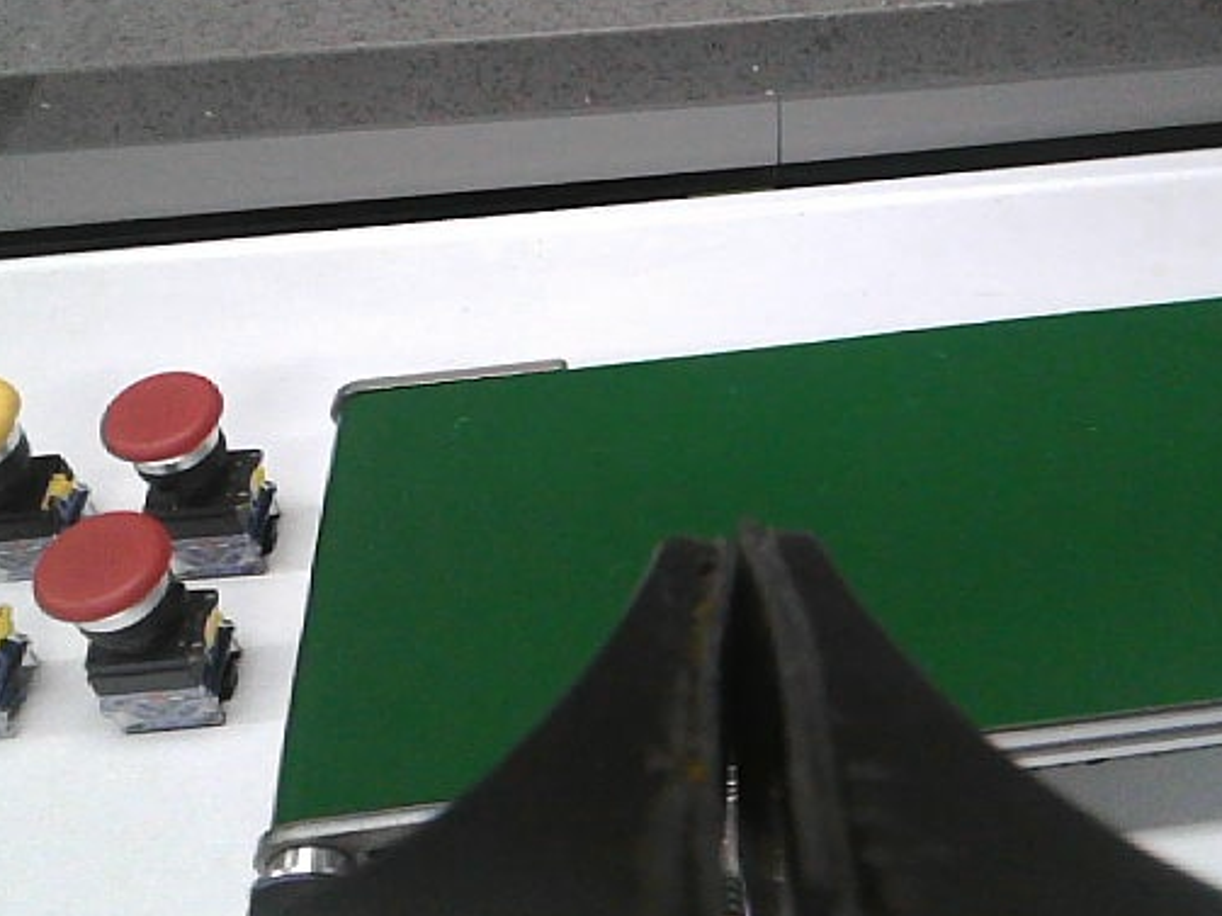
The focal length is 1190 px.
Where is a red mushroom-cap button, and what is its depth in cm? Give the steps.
Pixel: (161, 416)
Edges: (103, 417), (219, 417)
Size in pixels = 219 − 103 = 116 px
Real size ≈ 3.7 cm
Depth = focal length × real size / size in pixels = 1190 × 3.7 / 116 = 38.0 cm
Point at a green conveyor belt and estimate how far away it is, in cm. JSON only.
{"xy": [1208, 501], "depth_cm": 35.9}
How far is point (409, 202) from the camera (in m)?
0.586
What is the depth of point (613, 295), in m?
0.541
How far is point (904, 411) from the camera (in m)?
0.390
